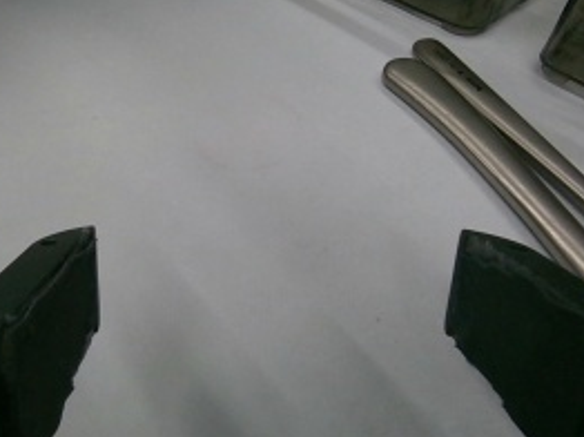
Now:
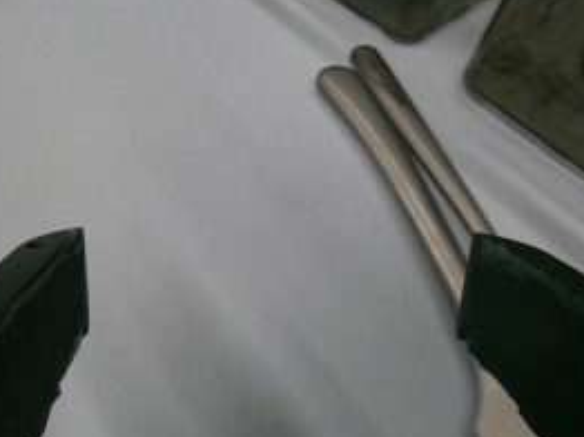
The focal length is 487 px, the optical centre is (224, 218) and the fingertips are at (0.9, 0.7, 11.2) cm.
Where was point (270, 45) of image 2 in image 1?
[326, 46]
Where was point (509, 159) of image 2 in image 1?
out of view
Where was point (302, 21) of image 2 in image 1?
[354, 22]
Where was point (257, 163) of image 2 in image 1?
[332, 159]
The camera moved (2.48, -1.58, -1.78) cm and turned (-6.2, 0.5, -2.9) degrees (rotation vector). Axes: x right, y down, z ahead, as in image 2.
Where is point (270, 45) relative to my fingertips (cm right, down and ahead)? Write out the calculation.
Same point in image 1: (326, 46)
Lens distortion: small
Without the rotation = (326, 46) rotated by (6.2, -0.5, 2.9) degrees = (336, -10)
Shift in x = 336 - 270 = 66 px
Pixels from centre = 336 - 224 = 112 px
Depth = (focal length · move right - pixels from centre · move ahead) / shift = (487 · 2.48 - 112 · (-1.78)) / 66 = (1207.76 - (-199.36)) / 66 = 1407.12 / 66 = 21.3 cm
Right of the camera = (x - centre x) · depth / focal length = (270 - 224) · 21.3 / 487 = 2.0 cm
Down from the camera = (y - centre y) · depth / focal length = (45 - 218) · 21.3 / 487 = -7.6 cm
From the fingertips = (right, down, depth) - fingertips = (2.0, -7.6, 21.3) - (0.9, 0.7, 11.2) = (1.1, -8.3, 10.1) cm
Would the fingertips close on that exact spot? no
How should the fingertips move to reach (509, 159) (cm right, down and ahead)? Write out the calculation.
Same point in image 1: out of view, so can't triangulate
Depth ≈ 17.7 cm
Right of the camera = (x - centre x) · depth / focal length = (509 - 224) · 17.7 / 487 = 10.4 cm
Down from the camera = (y - centre y) · depth / focal length = (159 - 218) · 17.7 / 487 = -2.1 cm
From the fingertips = (right, down, depth) - fingertips = (10.4, -2.1, 17.7) - (0.9, 0.7, 11.2) = (9.5, -2.8, 6.5) cm
Would the fingertips close on that exact spot? no
